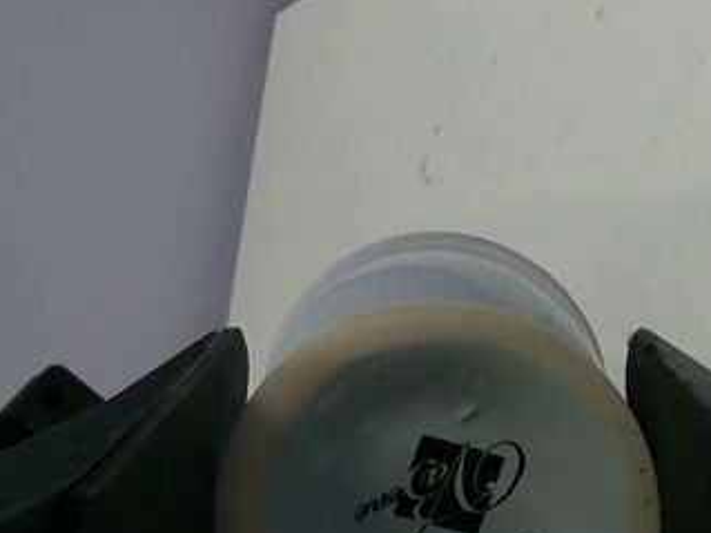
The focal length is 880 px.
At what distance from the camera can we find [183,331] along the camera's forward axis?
0.897 meters

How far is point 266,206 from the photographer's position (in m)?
0.864

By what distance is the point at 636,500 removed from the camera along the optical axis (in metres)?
0.124

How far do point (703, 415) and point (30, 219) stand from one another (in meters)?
0.800

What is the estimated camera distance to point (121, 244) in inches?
34.22

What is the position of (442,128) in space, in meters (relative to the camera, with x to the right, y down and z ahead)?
(0.065, -0.102, 0.642)

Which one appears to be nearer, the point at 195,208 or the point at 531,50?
the point at 531,50

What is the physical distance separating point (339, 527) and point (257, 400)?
22 millimetres

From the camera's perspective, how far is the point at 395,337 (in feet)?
0.412

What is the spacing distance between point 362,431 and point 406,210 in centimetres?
53.3

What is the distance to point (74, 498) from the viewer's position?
81 mm

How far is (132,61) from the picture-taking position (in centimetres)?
88.9

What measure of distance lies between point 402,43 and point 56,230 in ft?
1.205

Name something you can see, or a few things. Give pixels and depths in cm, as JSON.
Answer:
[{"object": "light blue-grey mug", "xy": [437, 529], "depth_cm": 13.1}]

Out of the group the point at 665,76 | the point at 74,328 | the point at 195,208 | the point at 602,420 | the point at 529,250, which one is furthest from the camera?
the point at 195,208

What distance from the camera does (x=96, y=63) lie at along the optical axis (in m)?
0.870

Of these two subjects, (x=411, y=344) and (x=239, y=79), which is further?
(x=239, y=79)

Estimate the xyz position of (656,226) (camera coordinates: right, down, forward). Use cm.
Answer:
(16.1, -2.1, 45.7)
